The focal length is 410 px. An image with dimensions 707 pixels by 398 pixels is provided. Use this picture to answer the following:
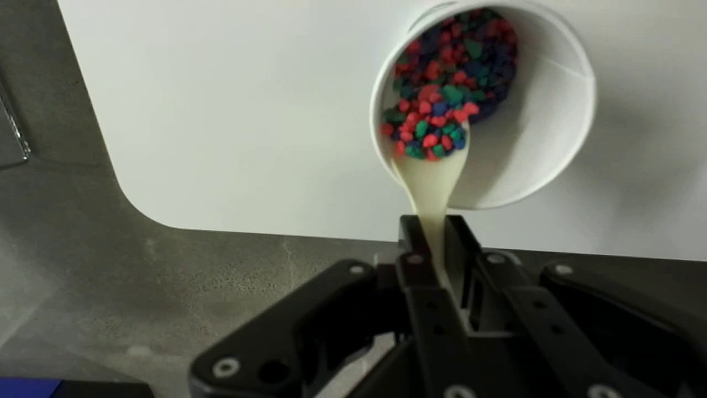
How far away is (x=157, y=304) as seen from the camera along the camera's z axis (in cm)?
164.4

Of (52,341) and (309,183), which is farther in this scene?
(52,341)

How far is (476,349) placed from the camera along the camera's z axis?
89 millimetres

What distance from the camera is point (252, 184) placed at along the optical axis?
324 mm

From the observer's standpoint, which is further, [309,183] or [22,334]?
[22,334]

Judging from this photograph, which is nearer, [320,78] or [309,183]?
[320,78]

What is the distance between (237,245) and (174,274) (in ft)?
1.03

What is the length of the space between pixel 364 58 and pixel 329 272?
0.18 metres

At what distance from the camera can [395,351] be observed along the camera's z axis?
9.3cm

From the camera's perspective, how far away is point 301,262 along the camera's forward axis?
1.44 m

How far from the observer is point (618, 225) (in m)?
0.32

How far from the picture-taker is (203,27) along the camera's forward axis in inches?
10.20

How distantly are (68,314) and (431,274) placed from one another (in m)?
2.09

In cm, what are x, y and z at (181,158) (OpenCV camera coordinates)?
(-13.5, -3.3, 31.4)

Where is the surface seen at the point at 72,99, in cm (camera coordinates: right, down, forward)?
(-79.0, -28.1, 112.8)

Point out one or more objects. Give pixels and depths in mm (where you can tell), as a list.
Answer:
- cream plastic spoon [431,179]: 174 mm
- cup [544,133]

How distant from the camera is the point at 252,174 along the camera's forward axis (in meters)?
0.32

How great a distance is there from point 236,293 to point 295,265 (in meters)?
0.30
